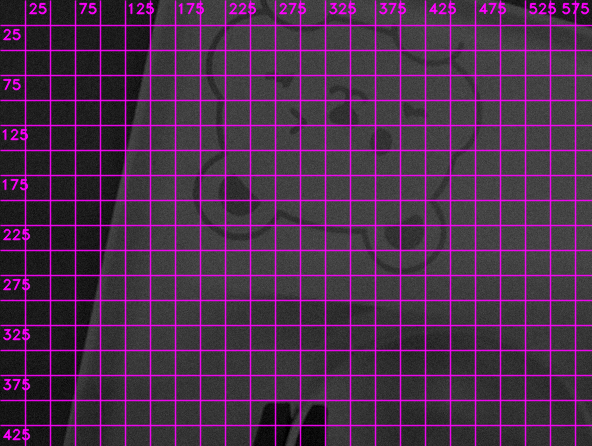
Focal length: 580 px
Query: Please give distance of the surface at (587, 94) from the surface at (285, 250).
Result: 13.3cm
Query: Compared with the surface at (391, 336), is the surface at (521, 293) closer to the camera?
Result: no
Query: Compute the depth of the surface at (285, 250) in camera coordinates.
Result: 20.7cm
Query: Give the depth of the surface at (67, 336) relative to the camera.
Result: 20.4cm
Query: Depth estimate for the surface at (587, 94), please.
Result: 22.0cm
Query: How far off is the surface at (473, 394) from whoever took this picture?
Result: 19.8cm
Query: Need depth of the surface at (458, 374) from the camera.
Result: 20.3cm
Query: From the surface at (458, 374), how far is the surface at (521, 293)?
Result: 4.1cm
